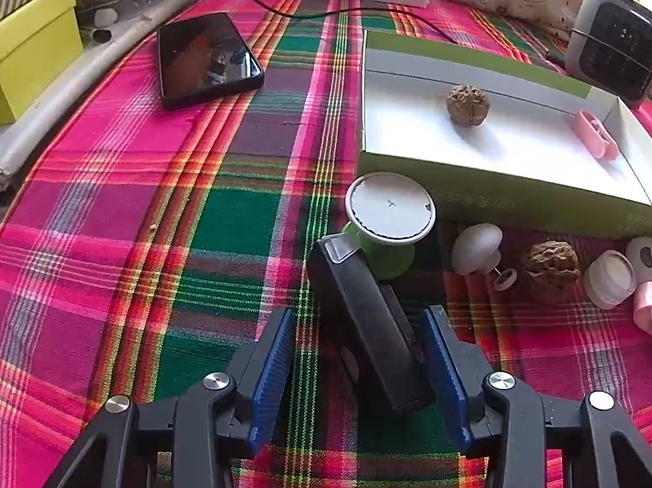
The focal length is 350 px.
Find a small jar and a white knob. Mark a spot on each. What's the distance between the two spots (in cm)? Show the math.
Small jar: at (610, 279), depth ≈ 13.4 cm
White knob: at (476, 247), depth ≈ 13.1 cm
Gap in the image plane ≈ 7.7 cm
Depth gap = 13.4 - 13.1 = 0.3 cm
Distance = sqrt(gap in the image plane^2 + depth gap^2) = sqrt(7.7^2 + 0.3^2) = 7.7 cm
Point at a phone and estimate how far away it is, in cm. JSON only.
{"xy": [206, 60], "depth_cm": 22.4}
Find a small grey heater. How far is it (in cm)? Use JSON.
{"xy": [618, 40], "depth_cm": 25.6}
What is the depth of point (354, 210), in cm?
12.4
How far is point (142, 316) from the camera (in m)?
0.12
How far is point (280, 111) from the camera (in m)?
0.21
